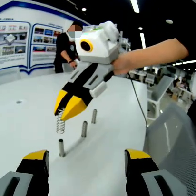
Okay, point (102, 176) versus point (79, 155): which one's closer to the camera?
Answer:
Point (102, 176)
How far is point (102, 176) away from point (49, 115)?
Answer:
30.3 cm
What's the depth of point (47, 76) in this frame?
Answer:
105.3 cm
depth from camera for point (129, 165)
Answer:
7.3 cm
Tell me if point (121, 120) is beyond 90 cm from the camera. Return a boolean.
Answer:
False
